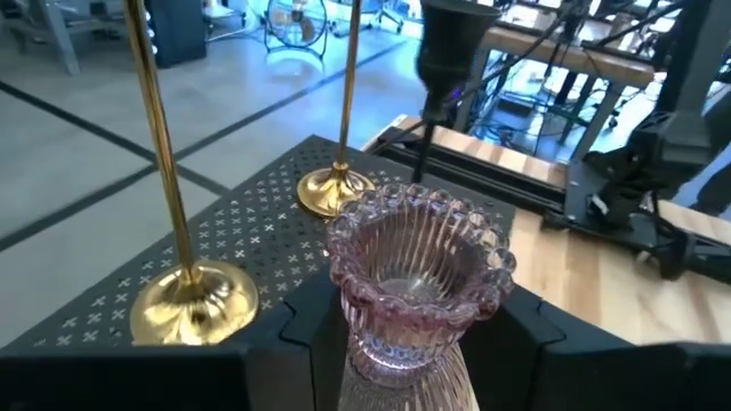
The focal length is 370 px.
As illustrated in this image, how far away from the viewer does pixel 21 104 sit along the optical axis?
2.30 m

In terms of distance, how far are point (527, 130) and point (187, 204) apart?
6.959 ft

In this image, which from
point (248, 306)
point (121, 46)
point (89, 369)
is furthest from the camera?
point (121, 46)

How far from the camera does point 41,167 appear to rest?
1.85m

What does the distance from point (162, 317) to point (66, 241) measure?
5.634 feet

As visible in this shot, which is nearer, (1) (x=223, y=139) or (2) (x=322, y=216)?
(2) (x=322, y=216)

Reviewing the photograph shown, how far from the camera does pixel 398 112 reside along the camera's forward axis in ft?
9.27

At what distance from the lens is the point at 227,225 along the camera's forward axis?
0.907 ft

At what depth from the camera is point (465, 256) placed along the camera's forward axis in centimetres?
8.8

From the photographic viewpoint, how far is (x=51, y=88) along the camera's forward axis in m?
2.54

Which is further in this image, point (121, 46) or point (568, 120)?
point (121, 46)

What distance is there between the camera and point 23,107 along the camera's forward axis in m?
2.28

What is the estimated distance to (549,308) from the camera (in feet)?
0.23

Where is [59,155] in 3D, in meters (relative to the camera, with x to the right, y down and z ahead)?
(-1.635, -0.285, 1.941)

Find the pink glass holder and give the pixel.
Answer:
(417, 274)

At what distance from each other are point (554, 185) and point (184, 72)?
3210mm

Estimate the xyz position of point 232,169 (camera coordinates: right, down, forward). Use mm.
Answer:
(-751, -221, 2045)

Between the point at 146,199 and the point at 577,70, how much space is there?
2010 millimetres
